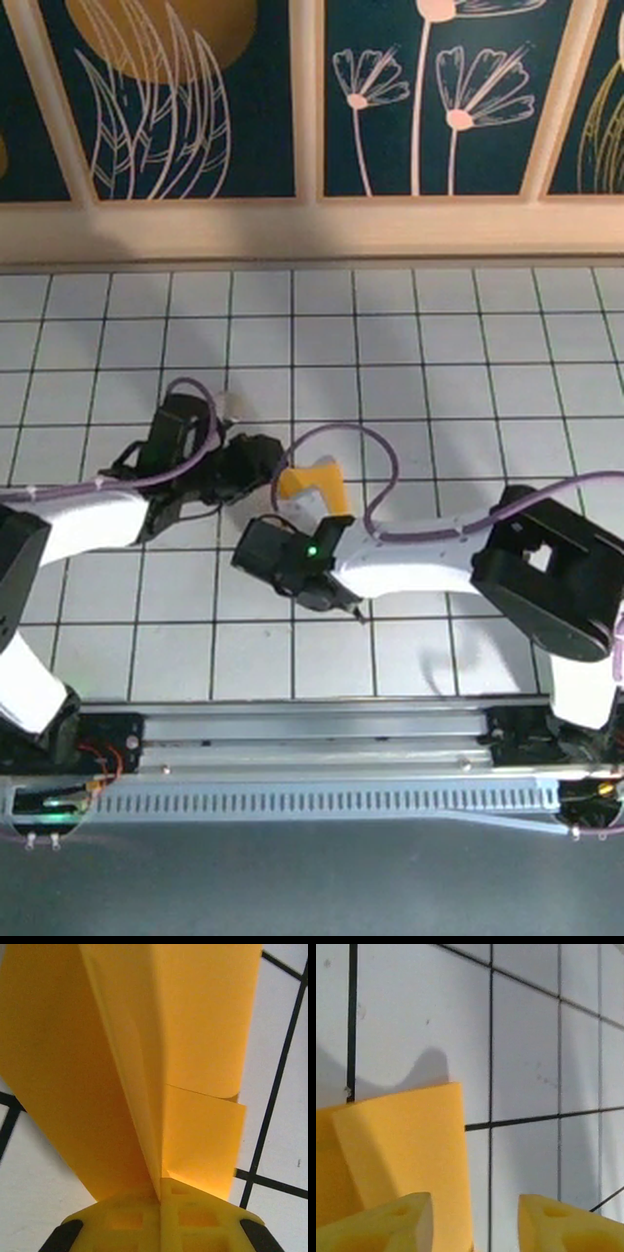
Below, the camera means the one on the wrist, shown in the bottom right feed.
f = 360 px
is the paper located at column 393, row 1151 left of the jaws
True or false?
True

